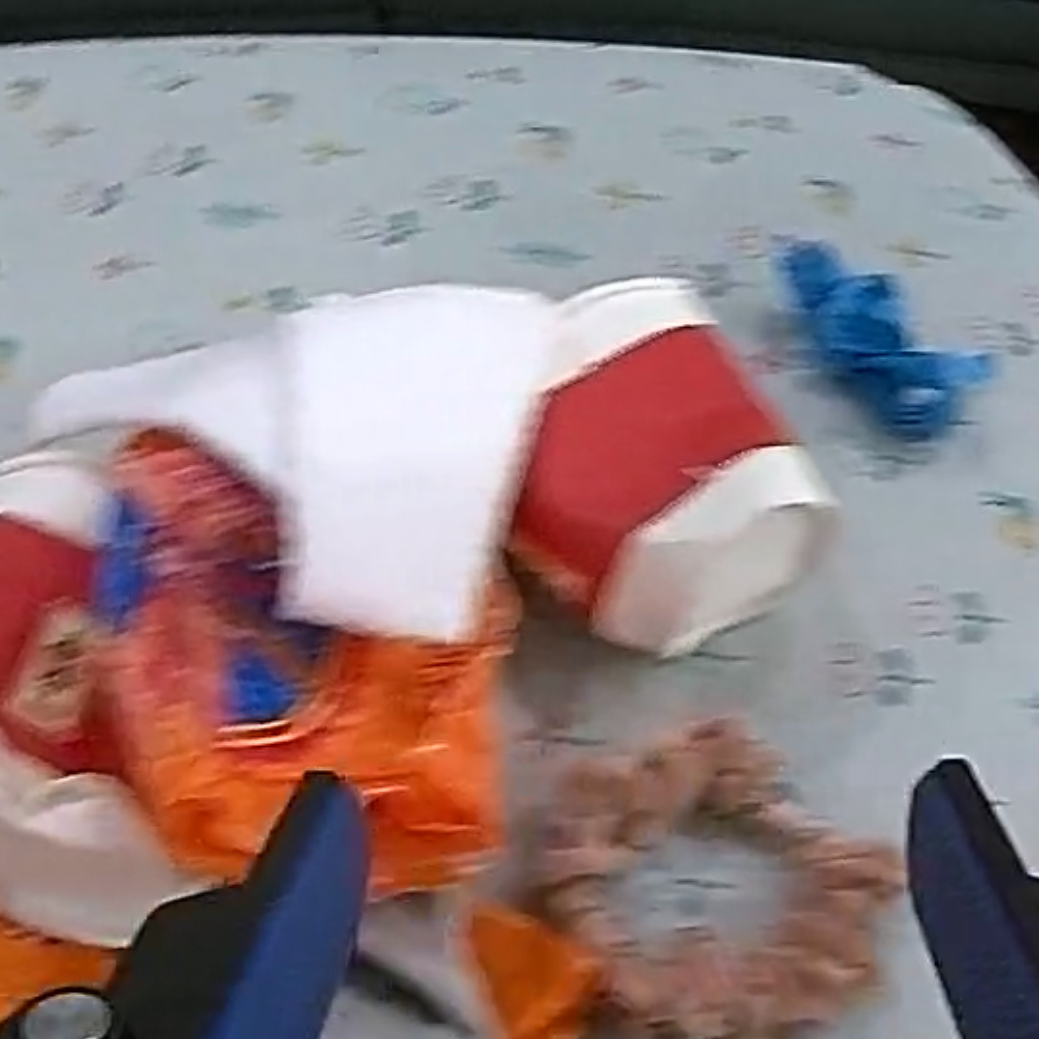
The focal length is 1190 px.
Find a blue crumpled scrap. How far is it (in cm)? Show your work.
Position in the image: (879, 352)
Edge pixels: (776, 259), (961, 420)
Apparent span = sqrt((961 - 776)^2 + (420 - 259)^2) = 245 px
Actual span: about 7.1 cm
Depth = focal length * actual span / apparent span = 1190 * 7.1 / 245 = 34.5 cm
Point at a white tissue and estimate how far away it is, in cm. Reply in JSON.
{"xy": [416, 458], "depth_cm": 24.2}
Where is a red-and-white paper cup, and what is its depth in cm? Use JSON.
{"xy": [686, 497], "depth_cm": 25.7}
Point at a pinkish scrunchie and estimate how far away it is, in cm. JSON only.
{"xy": [725, 922], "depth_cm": 24.2}
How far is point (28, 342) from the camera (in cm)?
31.1
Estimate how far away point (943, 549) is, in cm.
31.0
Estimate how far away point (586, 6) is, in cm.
78.5
